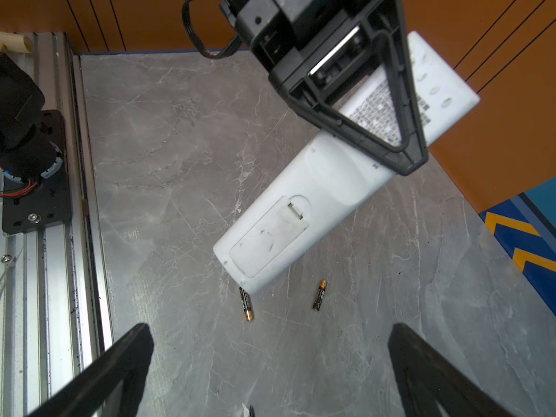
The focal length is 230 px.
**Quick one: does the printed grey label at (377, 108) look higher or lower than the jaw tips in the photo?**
The printed grey label at (377, 108) is higher in the photo.

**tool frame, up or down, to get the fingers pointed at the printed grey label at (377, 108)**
It's up.

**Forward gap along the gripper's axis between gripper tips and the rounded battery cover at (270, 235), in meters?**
0.070 m along the approach axis.

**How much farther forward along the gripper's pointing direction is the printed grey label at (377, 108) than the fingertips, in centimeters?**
Approx. 7.5 cm.

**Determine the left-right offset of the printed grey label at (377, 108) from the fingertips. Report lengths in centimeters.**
5.9 cm right, approximately.

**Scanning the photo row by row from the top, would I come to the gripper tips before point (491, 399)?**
Yes.

